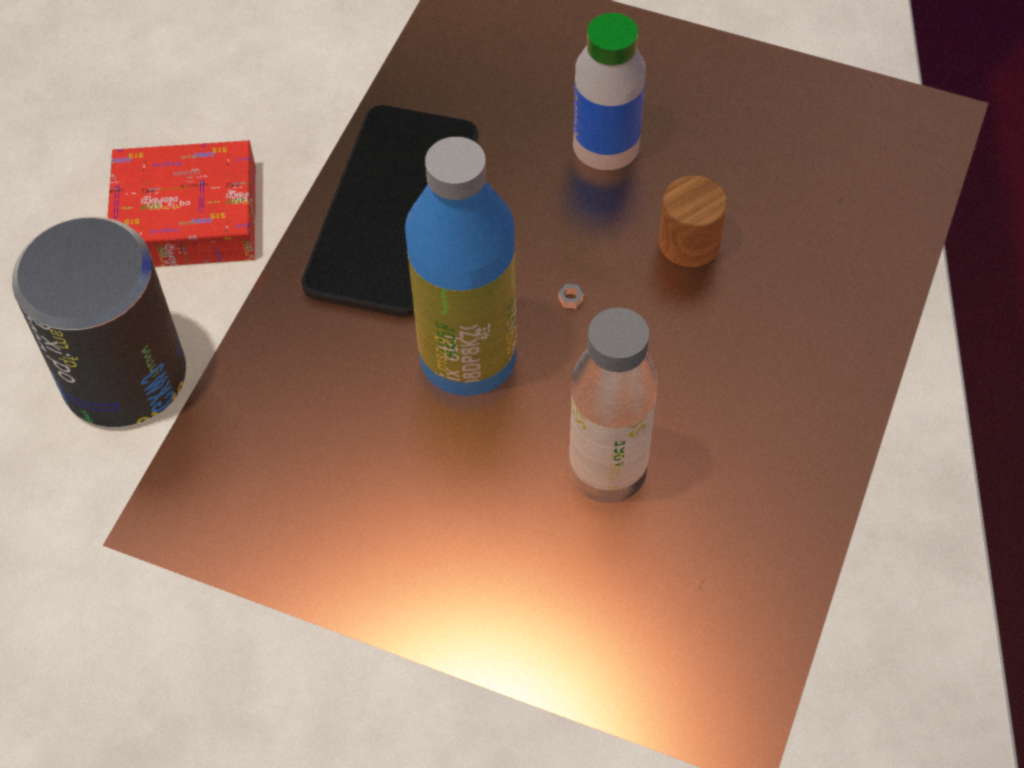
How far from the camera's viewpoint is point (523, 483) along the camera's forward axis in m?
0.911

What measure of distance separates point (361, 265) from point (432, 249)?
15.7 centimetres

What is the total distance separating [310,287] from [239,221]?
0.194 ft

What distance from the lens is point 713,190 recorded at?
966mm

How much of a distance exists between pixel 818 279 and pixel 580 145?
172mm

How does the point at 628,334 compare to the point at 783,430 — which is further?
the point at 783,430

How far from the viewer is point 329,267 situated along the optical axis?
3.221ft

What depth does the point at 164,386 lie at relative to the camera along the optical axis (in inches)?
36.27

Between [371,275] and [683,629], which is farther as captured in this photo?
[371,275]

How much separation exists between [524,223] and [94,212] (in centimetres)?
27.1

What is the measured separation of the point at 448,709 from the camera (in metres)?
0.842

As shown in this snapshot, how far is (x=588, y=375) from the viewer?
816 millimetres

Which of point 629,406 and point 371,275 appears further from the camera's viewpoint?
point 371,275

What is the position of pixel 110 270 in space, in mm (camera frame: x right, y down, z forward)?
(-213, -60, 858)

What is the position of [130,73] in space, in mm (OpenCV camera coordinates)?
(-254, -207, 1079)

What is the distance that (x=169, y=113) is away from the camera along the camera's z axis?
1060mm

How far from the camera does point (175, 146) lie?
1.009m
